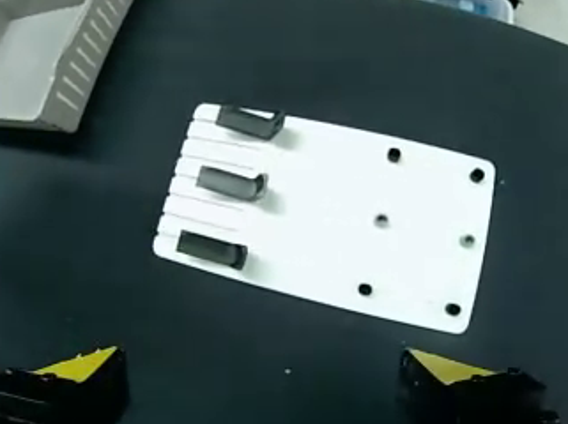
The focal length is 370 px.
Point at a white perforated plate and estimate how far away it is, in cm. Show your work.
Position in the image: (368, 234)
Opposite edges: (308, 299), (348, 127)
Apparent size = √((348 - 308)² + (299 - 127)²) = 177 px
Real size ≈ 16.0 cm
Distance from the camera = focal length · real size / apparent size = 370 · 16.0 / 177 = 33.4 cm
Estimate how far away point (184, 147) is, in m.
0.364
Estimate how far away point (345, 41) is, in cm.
35.9
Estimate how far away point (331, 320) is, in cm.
31.3
